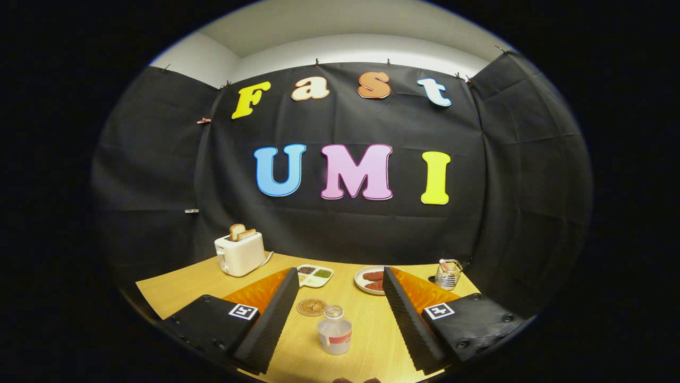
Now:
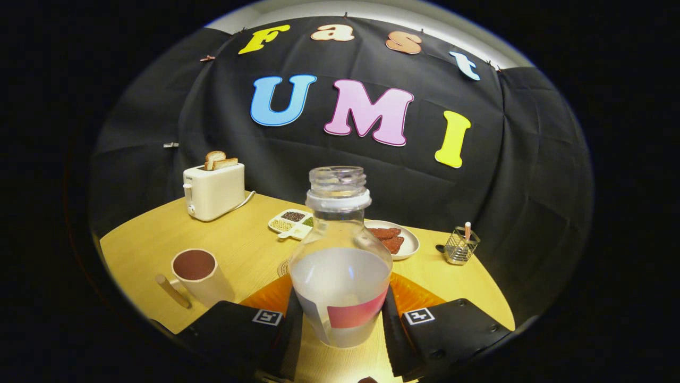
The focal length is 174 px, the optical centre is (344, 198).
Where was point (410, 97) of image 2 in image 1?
[388, 149]
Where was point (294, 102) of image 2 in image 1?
[292, 173]
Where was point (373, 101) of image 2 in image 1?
[357, 162]
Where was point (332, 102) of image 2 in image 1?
[324, 169]
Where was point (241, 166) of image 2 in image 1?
[259, 235]
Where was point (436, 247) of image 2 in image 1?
[429, 278]
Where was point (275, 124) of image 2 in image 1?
[280, 194]
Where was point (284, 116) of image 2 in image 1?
[286, 186]
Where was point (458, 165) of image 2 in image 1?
[445, 201]
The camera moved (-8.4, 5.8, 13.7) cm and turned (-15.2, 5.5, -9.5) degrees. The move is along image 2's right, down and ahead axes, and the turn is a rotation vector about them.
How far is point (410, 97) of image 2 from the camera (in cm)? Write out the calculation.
Match in image 1: (388, 149)
Lens distortion: too large to triangulate
Estimated depth ~ 58.2 cm
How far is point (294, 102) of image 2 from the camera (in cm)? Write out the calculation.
Match in image 1: (292, 173)
Lens distortion: too large to triangulate
Estimated depth ~ 62.0 cm
